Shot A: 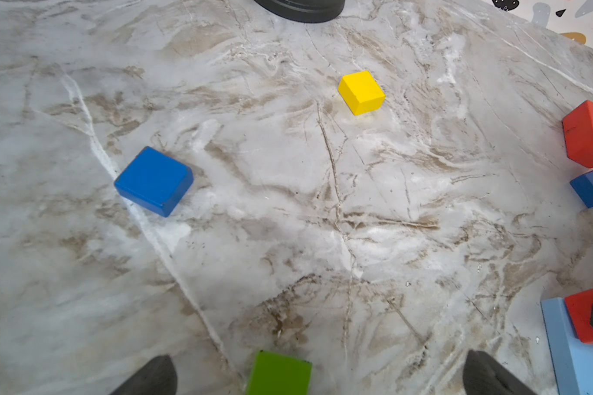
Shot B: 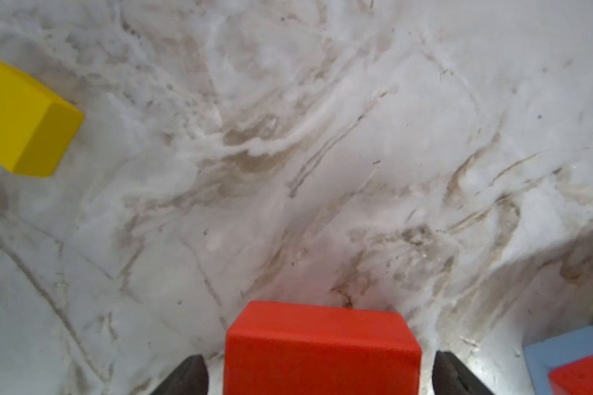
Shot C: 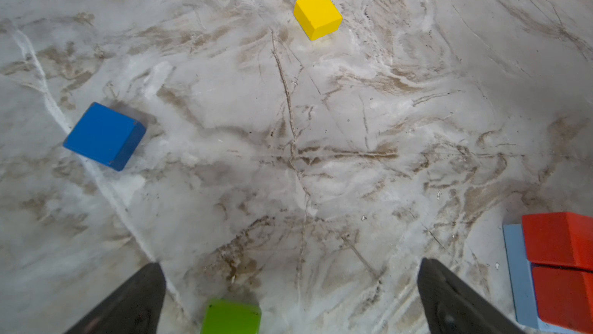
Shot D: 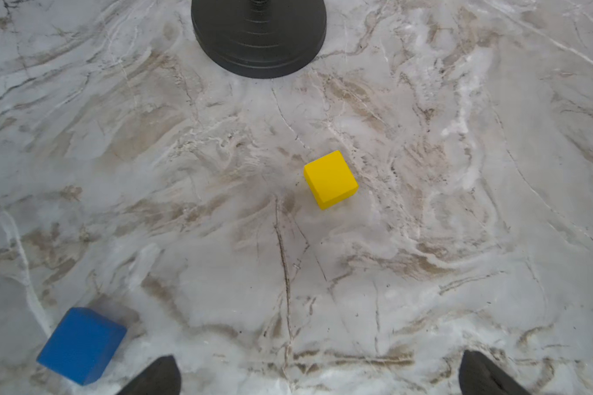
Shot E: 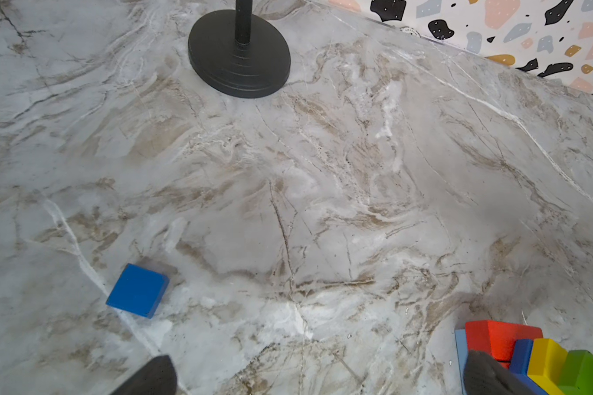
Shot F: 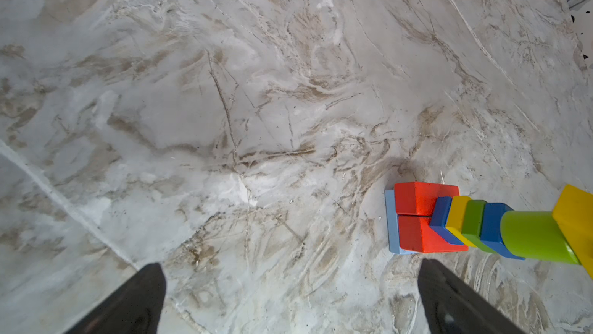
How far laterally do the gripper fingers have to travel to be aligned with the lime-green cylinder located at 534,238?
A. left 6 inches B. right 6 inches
B
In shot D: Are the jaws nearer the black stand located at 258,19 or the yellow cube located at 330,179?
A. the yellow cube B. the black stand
A
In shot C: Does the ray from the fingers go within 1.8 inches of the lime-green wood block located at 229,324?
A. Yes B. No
B
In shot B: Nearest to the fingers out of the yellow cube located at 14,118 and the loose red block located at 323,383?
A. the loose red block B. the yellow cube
A
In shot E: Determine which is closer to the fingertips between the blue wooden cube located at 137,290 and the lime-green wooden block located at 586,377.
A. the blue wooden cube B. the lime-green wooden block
A
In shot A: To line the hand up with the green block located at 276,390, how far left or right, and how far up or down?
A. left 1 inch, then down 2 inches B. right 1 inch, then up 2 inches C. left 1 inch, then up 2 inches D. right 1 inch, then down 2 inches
A
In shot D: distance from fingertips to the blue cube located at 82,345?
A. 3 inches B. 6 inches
B
